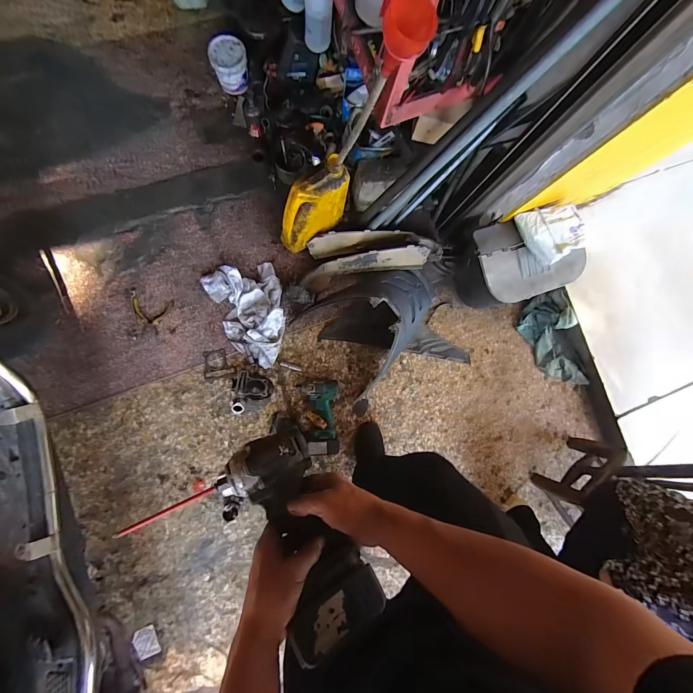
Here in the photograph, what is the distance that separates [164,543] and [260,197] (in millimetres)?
1173

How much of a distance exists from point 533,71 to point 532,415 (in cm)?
101.5

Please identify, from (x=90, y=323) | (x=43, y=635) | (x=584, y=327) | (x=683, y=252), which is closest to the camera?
(x=43, y=635)

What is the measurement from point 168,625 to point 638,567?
4.109 ft

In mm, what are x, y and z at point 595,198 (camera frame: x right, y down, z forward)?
(880, -523, 1153)

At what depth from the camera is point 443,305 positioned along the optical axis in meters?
1.160

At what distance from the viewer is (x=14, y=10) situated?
1.015 metres

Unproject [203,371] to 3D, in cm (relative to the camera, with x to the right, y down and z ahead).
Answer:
(-46.9, 8.0, 104.1)

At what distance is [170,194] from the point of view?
1.058m

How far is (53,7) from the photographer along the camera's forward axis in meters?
1.051

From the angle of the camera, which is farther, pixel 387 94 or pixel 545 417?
pixel 545 417

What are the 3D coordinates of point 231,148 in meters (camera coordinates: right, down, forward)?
(-0.395, -0.679, 1.082)

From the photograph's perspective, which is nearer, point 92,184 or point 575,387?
point 92,184

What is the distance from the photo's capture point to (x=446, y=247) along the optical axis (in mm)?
1190

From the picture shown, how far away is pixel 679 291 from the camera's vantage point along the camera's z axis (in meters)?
1.300

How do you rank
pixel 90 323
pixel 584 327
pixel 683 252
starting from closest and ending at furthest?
1. pixel 90 323
2. pixel 584 327
3. pixel 683 252

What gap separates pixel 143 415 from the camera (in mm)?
1006

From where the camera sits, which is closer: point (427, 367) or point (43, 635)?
point (43, 635)

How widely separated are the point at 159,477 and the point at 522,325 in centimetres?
135.1

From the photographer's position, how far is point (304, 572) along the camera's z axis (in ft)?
1.208

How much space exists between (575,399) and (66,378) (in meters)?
1.723

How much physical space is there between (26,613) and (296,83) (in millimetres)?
1569

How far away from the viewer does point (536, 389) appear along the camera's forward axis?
1.195 metres
